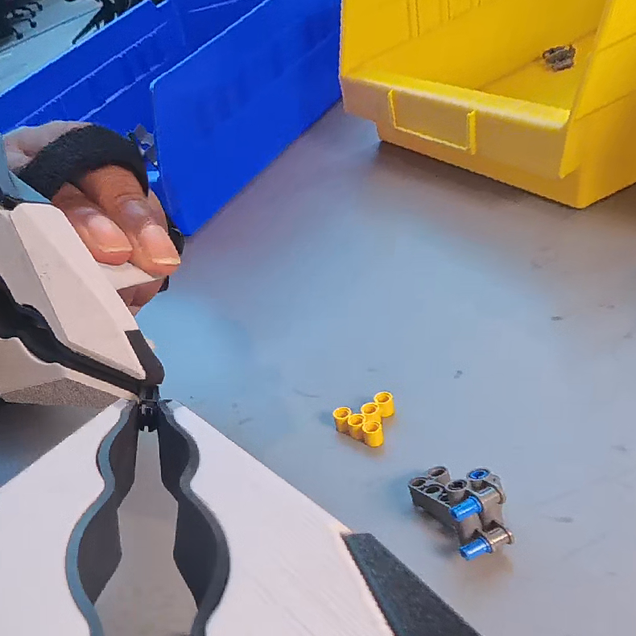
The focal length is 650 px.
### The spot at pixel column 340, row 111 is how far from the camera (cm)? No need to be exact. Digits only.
61

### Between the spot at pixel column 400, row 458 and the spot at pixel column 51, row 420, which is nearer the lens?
spot at pixel column 400, row 458

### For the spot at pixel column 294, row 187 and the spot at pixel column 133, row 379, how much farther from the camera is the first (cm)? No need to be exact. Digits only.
35

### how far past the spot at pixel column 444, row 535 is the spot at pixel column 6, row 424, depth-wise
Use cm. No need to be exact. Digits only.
11

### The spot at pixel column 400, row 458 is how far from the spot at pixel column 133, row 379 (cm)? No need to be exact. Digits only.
14

